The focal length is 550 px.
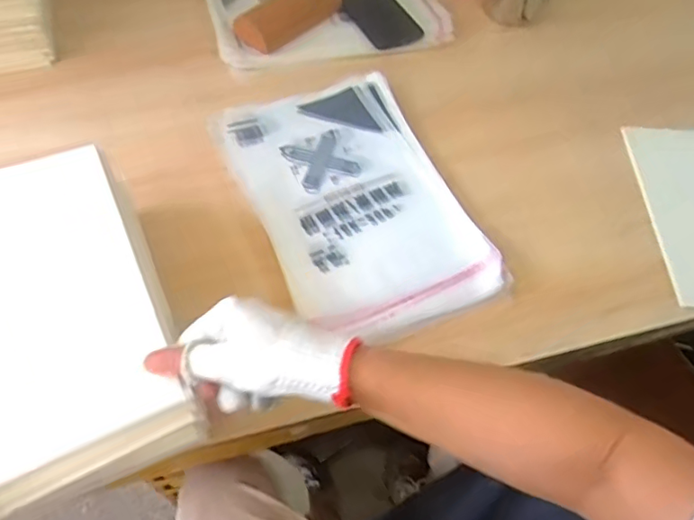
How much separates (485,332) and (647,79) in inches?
46.02

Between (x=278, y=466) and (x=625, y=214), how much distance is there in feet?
1.572

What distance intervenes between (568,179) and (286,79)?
0.373m

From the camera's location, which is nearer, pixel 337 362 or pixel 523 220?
pixel 337 362

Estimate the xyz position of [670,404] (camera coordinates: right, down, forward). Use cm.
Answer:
(54.0, 24.2, 92.9)

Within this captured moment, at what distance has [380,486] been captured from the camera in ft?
3.366

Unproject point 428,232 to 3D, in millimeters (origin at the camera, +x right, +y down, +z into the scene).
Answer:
(86, -29, 585)

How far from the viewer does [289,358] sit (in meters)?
0.357

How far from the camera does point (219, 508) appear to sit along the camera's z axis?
516 millimetres

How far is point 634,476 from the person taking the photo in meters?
0.331

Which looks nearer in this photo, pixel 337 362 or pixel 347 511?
pixel 337 362

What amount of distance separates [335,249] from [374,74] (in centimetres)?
25.1

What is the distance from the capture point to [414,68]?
30.05 inches

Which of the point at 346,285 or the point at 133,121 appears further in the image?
the point at 133,121

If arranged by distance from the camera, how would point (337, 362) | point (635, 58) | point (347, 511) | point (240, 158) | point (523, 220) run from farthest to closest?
point (635, 58), point (347, 511), point (523, 220), point (240, 158), point (337, 362)

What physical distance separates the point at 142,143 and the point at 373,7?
1.181ft

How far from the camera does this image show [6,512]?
340 millimetres

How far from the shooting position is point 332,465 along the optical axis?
101.3 centimetres

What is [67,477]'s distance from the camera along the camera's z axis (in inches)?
14.38

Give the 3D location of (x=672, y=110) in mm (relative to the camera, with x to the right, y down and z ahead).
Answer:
(809, -372, 1381)

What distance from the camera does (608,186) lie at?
25.43 inches

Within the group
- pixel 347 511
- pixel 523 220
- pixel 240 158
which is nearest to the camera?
pixel 240 158

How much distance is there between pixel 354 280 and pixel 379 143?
18.6 cm
